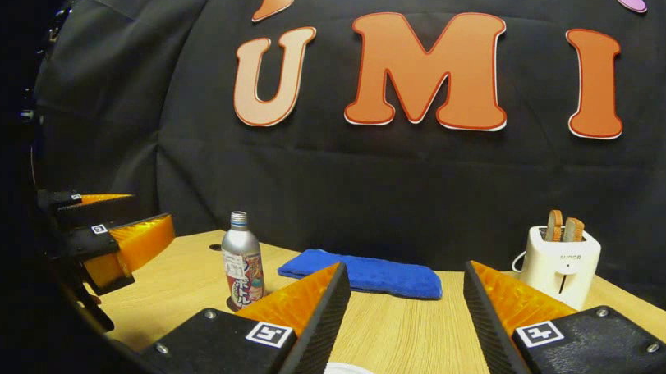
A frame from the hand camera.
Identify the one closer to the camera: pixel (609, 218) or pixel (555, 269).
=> pixel (555, 269)
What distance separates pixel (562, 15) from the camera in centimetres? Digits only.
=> 30.5
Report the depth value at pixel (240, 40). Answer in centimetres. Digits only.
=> 80.0
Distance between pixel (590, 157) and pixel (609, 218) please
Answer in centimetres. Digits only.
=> 18.4
